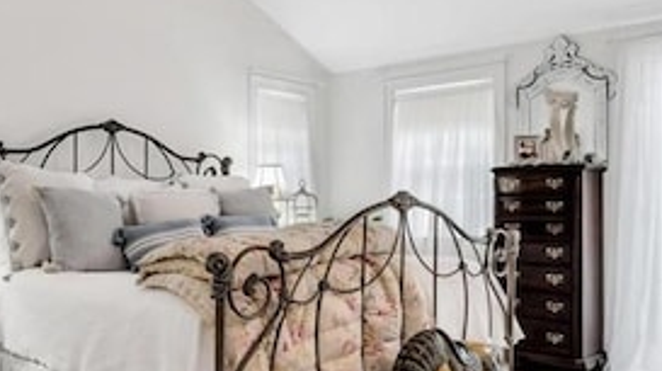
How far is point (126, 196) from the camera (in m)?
4.072
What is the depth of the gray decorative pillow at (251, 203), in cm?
437.7
